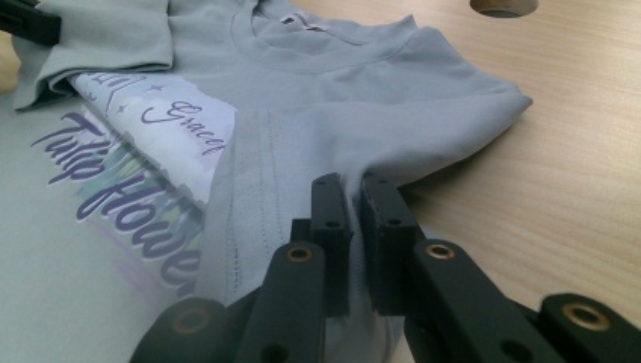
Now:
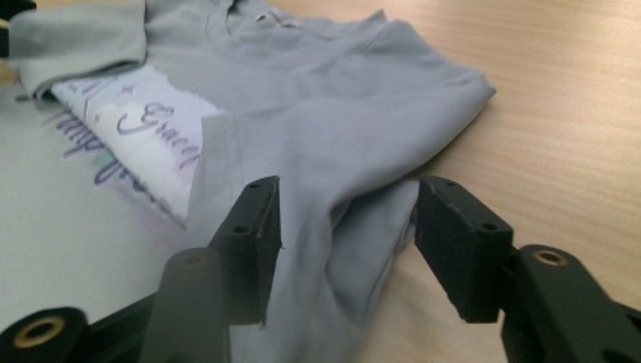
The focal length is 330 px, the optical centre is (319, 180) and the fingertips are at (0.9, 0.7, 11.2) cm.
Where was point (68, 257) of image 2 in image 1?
[41, 304]
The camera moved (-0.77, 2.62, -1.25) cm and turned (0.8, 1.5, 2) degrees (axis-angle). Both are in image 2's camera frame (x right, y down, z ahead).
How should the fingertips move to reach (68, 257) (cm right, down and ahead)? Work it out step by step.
In image 1: (41, 304)
Lens distortion: small
With the camera's turn undone = (41, 304) rotated by (-0.8, -1.5, -2) degrees = (29, 322)
Shift in y = 322 - 257 = 65 px
Pixels from centre = 322 - 180 = 142 px
Depth = (focal length * move down - pixels from centre * move ahead) / shift = (330 * 2.62 - 142 * (-1.25)) / 65 = (864.6 - (-177.5)) / 65 = 1042.1 / 65 = 16.0 cm
Right of the camera = (x - centre x) * depth / focal length = (68 - 319) * 16.0 / 330 = -12.2 cm
Down from the camera = (y - centre y) * depth / focal length = (257 - 180) * 16.0 / 330 = 3.7 cm
From the fingertips = (right, down, depth) - fingertips = (-12.2, 3.7, 16.0) - (0.9, 0.7, 11.2) = (-13.1, 3.0, 4.8) cm
Between the fingers? no
